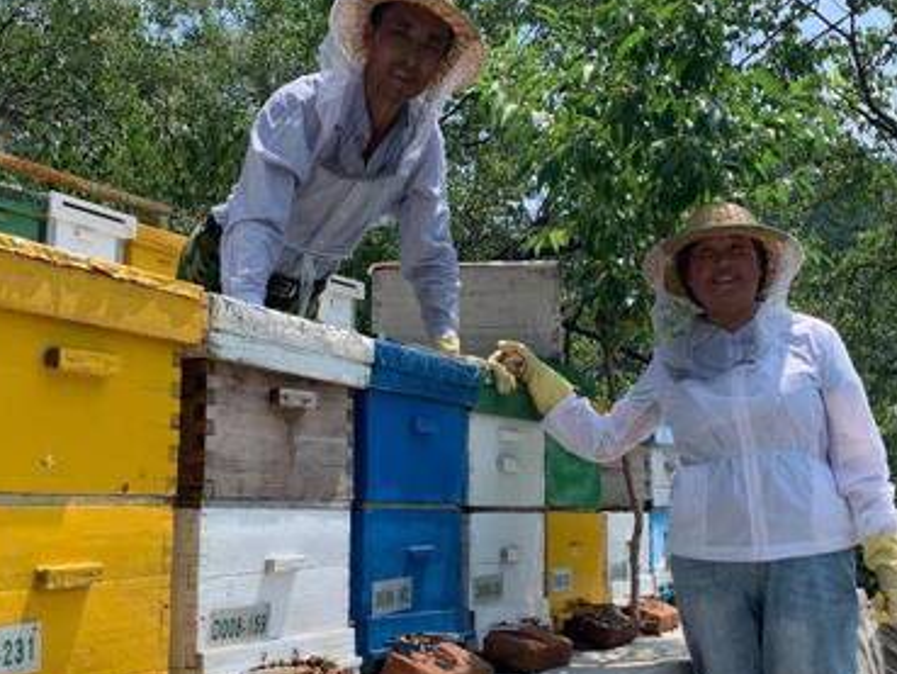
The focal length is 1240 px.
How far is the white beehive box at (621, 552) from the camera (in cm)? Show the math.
Endpoints: (619, 511), (627, 604)
Physical span ≈ 33.1 cm
Span in the image = √((627 - 619)² + (604 - 511)²) = 93 px
Depth = focal length · physical span / span in the image = 1240 · 33.1 / 93 = 441.3 cm
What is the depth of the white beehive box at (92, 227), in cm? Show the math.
Endpoints: (46, 209), (136, 235)
Physical span ≈ 35.6 cm
Span in the image = √((136 - 46)² + (235 - 209)²) = 94 px
Depth = focal length · physical span / span in the image = 1240 · 35.6 / 94 = 469.6 cm
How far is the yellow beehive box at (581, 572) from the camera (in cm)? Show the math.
Endpoints: (555, 510), (560, 619)
Physical span ≈ 35.2 cm
Span in the image = √((560 - 555)² + (619 - 510)²) = 109 px
Depth = focal length · physical span / span in the image = 1240 · 35.2 / 109 = 400.4 cm
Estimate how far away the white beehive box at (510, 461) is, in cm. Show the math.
Endpoints: (505, 417), (505, 509)
Physical span ≈ 26.1 cm
Span in the image = 509 - 417 = 92 px
Depth = focal length · physical span / span in the image = 1240 · 26.1 / 92 = 351.8 cm
